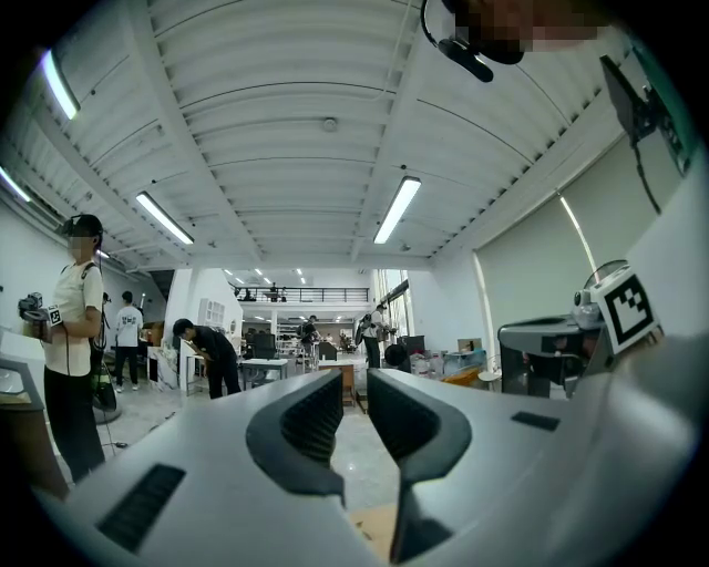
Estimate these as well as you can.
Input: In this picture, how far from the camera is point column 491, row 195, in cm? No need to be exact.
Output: 183cm
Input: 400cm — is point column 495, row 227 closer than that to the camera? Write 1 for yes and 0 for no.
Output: 1
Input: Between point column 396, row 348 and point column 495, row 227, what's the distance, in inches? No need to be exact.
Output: 124in
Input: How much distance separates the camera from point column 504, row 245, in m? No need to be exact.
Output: 2.19m
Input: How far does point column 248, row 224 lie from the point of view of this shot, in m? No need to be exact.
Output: 2.39m
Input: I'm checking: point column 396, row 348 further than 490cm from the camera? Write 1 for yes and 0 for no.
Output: 0
